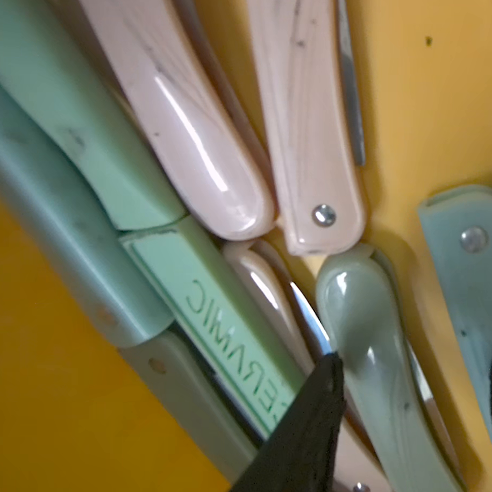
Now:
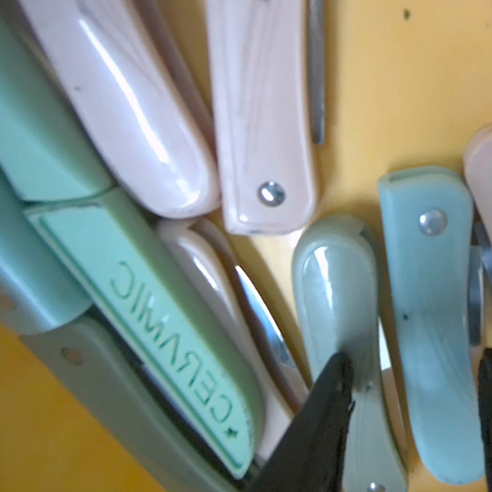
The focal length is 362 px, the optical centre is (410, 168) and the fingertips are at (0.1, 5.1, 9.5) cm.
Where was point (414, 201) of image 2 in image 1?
[454, 220]
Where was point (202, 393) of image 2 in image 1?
[266, 401]
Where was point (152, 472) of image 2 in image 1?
[225, 475]
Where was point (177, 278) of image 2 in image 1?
[240, 294]
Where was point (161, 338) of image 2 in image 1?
[228, 349]
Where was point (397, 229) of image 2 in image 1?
[441, 248]
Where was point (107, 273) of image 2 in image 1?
[184, 290]
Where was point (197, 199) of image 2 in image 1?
[254, 222]
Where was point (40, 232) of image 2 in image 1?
[131, 257]
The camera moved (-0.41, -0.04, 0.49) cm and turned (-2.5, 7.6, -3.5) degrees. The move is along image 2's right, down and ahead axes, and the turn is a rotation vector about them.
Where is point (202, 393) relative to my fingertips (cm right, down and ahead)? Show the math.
Match in image 1: (266, 401)
Lens distortion: small, but non-square pixels can throw off triangulation
Depth by eye ~ 9.3 cm
Right of the camera ~ -5.4 cm
Down from the camera ~ 5.4 cm
From the fingertips = (right, down, depth) - fingertips = (-5.4, 5.4, 9.3) - (0.1, 5.1, 9.5) = (-5.5, 0.3, -0.2) cm
Would closing now pinch that exact spot? no
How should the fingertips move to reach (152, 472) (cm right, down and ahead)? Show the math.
Match in image 1: (225, 475)
Lens distortion: small, but non-square pixels can throw off triangulation
Depth by eye ~ 10.1 cm
Right of the camera ~ -7.2 cm
Down from the camera ~ 7.9 cm
From the fingertips = (right, down, depth) - fingertips = (-7.2, 7.9, 10.1) - (0.1, 5.1, 9.5) = (-7.3, 2.8, 0.6) cm
Would closing now pinch that exact spot? no
